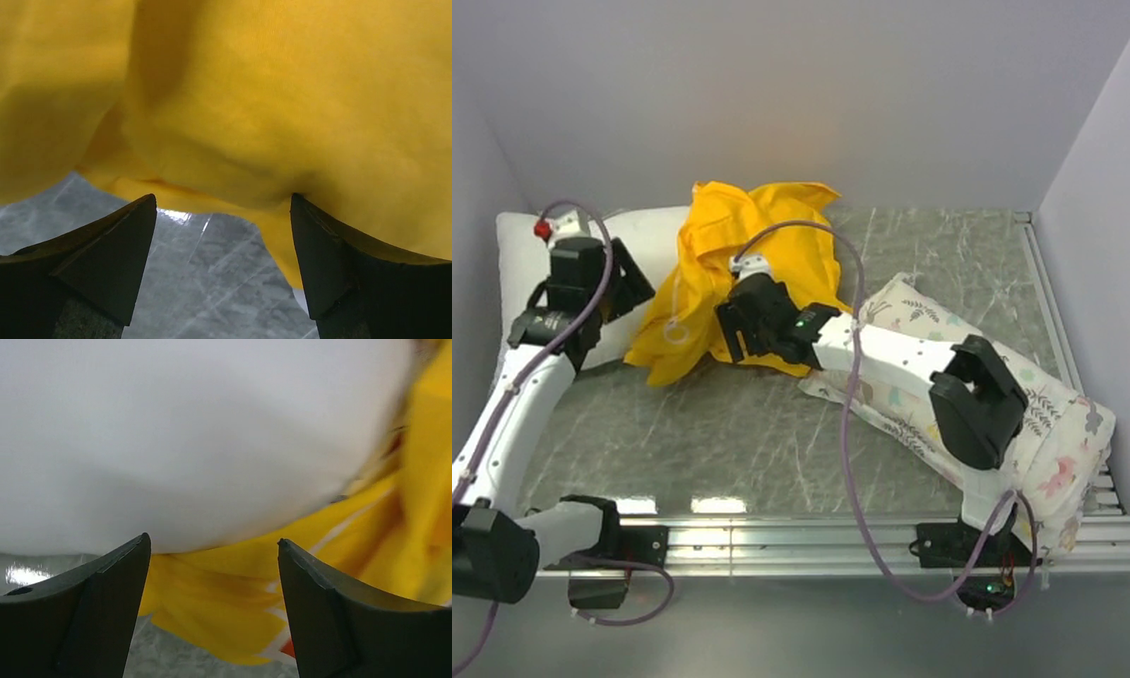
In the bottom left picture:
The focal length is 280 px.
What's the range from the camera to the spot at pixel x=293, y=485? 18.5 centimeters
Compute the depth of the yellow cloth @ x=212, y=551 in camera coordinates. 19.2 centimeters
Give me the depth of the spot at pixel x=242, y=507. 18.7 centimeters
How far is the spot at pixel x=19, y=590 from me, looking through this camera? 7.8 centimeters
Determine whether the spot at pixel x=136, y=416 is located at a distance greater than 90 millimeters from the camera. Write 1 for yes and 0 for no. 1
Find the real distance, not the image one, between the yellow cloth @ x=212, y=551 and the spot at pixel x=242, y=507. 3.7 centimeters
